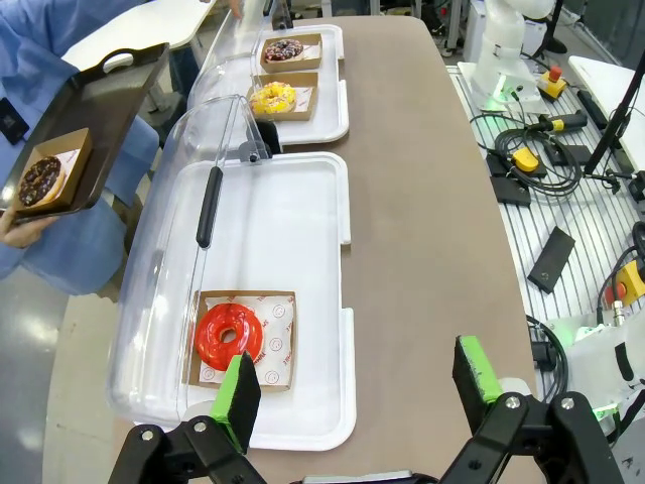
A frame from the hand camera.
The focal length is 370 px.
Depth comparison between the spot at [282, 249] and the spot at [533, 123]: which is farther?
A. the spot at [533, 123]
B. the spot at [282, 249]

A

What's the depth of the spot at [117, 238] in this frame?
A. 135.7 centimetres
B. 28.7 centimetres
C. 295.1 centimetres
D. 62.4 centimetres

D

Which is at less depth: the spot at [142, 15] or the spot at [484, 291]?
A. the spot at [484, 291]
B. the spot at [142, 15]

A

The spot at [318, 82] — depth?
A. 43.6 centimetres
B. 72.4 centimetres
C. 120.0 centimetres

B

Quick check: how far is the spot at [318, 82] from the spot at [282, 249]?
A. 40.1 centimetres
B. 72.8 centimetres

A

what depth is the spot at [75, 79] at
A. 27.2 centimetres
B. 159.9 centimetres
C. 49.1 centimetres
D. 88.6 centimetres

C

